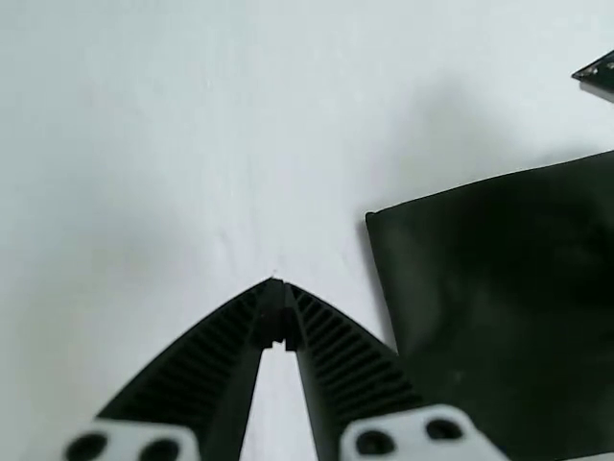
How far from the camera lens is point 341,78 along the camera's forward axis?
0.30 metres

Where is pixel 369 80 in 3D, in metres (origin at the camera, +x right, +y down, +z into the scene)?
(0.043, -0.102, 0.294)

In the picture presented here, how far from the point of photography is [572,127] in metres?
0.27

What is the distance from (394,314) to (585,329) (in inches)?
4.00

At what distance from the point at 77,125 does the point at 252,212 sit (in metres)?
0.15

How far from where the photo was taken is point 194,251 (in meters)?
0.29

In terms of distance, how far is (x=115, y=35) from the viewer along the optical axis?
332 millimetres

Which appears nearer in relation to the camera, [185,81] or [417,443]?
[417,443]

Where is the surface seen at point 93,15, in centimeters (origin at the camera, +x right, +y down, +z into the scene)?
(-16.6, -16.8, 33.9)

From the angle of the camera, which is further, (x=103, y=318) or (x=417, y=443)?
(x=103, y=318)

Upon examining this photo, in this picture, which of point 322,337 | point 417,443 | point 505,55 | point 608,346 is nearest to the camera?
point 417,443

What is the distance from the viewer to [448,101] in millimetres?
283

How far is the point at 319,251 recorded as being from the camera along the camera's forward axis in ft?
0.92

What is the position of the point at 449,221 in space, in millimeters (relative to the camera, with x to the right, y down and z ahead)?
(85, -6, 258)

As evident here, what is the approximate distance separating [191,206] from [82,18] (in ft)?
0.60

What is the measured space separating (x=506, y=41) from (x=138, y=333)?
1.012 feet

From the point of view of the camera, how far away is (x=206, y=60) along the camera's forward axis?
12.44 inches

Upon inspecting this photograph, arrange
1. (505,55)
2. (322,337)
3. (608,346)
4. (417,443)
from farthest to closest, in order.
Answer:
1. (505,55)
2. (608,346)
3. (322,337)
4. (417,443)

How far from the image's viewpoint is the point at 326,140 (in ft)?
0.96

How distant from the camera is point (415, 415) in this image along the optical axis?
0.256 ft

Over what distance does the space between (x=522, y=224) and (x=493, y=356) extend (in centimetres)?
7.6

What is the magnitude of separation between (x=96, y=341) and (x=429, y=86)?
11.03 inches
